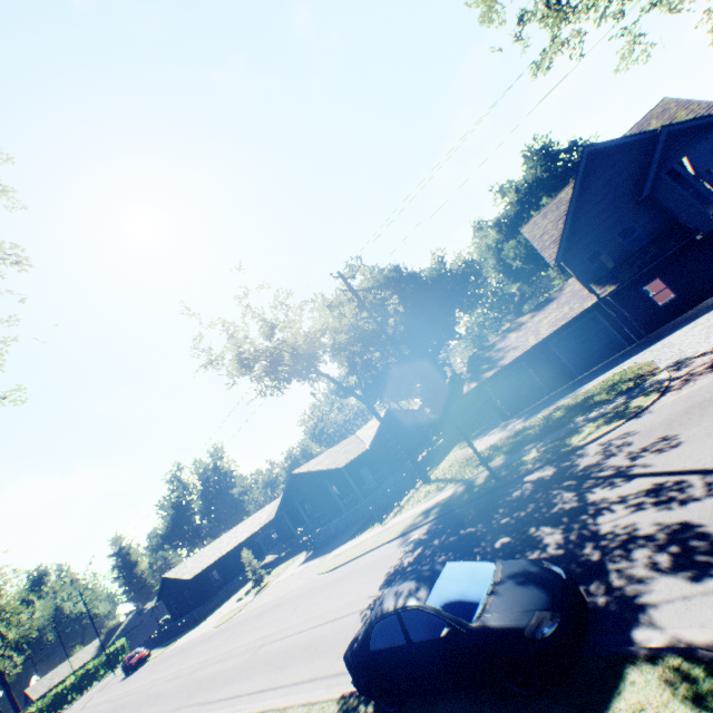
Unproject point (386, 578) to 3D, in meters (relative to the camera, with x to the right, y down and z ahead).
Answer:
(1.14, 8.55, 13.71)

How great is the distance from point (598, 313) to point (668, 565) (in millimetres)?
21090

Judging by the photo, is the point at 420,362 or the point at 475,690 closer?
the point at 475,690

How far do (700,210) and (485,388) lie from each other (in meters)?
15.8

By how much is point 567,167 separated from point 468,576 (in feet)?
224

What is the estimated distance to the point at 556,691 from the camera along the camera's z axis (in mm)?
5004

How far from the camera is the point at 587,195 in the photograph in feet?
73.2

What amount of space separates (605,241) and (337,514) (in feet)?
106

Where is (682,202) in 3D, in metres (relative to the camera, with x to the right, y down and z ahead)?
(17.57, -8.32, 19.22)

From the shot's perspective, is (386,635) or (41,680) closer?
(386,635)

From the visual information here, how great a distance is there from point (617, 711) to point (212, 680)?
62.9 feet

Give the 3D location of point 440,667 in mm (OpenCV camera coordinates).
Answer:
(1416, 5241, 6000)

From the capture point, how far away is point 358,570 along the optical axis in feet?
56.2

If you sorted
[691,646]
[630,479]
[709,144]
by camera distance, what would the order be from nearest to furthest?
[691,646]
[630,479]
[709,144]

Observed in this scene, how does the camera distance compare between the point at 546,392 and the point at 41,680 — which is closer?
the point at 546,392

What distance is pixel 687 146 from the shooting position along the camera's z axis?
61.6 feet

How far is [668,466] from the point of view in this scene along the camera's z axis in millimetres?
8211

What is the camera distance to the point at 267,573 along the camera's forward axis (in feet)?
121

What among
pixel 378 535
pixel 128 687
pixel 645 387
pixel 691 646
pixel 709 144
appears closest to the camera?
pixel 691 646

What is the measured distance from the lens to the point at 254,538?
5094 cm

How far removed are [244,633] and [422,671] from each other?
64.4ft

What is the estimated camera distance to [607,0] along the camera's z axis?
14680 millimetres

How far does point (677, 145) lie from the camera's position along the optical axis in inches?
747
